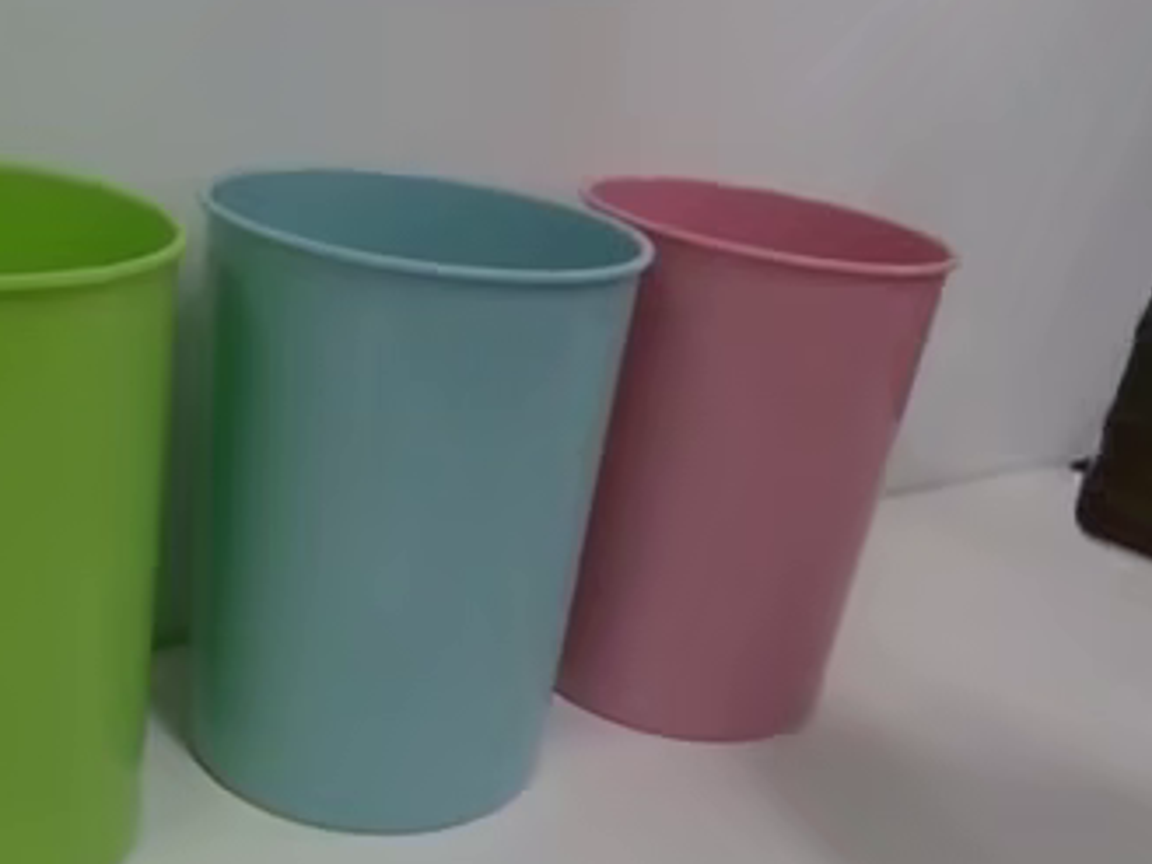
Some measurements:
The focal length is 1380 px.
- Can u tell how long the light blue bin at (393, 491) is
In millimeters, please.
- Roughly 269mm.
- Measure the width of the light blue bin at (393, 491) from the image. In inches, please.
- It measures about 5.6in.
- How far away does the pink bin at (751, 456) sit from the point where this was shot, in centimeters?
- Close to 56.3cm.
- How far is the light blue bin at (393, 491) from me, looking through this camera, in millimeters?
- It's about 453mm away.
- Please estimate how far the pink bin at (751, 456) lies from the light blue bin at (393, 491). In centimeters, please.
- Straight line: 17.8cm.
